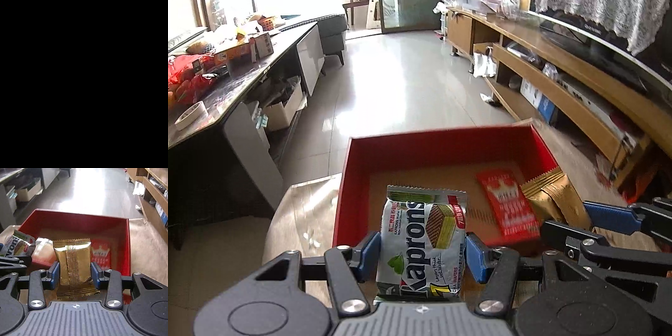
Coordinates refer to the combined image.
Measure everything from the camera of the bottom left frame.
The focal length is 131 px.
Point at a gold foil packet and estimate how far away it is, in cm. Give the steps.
Pixel: (74, 262)
Endpoints: (73, 239), (78, 296)
Span in the image = √((78 − 73)² + (296 − 239)²) = 57 px
Real span ≈ 6.1 cm
Distance = focal length × real span / span in the image = 131 × 6.1 / 57 = 14.0 cm
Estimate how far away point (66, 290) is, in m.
0.12
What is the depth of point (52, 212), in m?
0.36
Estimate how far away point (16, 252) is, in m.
0.18
